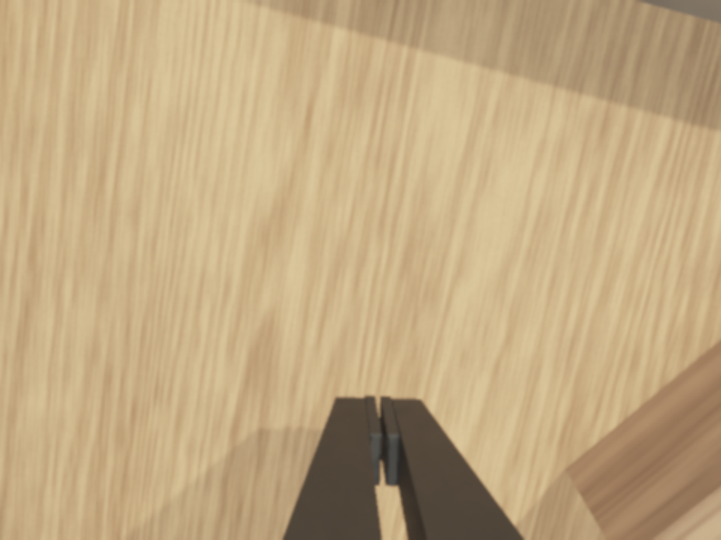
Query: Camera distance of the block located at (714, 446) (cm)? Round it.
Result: Around 15 cm.
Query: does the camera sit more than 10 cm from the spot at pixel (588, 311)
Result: Yep.
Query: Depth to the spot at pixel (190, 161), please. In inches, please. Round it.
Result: Around 7 in.
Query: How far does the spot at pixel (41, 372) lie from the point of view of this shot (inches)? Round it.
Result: Around 7 in.
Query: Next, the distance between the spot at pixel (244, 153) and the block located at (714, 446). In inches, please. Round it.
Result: Around 5 in.
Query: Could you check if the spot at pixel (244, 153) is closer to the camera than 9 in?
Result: Yep.
